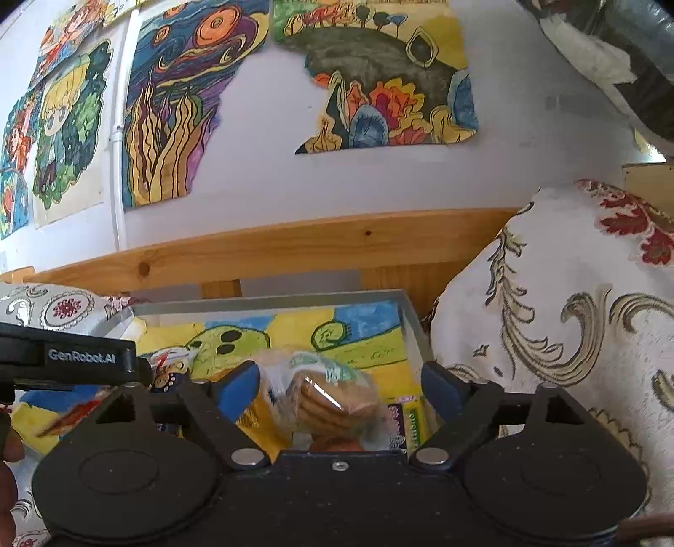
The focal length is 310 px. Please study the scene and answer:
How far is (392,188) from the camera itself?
1.224 ft

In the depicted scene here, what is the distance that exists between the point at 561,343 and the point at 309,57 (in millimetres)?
426

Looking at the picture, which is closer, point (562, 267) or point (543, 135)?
point (562, 267)

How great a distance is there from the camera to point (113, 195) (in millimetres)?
396

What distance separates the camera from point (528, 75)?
31.3cm

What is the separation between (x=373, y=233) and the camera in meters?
0.319

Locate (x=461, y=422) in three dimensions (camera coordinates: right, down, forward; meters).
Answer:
(0.030, 0.033, 0.069)

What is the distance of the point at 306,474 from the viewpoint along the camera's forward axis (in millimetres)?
52

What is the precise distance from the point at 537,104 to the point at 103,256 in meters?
0.656

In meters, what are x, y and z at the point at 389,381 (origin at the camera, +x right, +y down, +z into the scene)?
(0.039, 0.072, 0.238)

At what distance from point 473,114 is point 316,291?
307 millimetres

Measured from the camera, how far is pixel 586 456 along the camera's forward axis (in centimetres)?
4.4

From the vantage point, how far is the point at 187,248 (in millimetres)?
339

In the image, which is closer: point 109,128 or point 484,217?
point 484,217

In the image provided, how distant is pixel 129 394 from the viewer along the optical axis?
0.073 m

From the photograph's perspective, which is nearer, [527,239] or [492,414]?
[492,414]

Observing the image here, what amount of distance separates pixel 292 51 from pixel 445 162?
25.8 centimetres

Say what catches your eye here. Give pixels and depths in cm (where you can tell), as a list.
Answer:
- tray [270, 301]: 34.2 cm
- green label [344, 371]
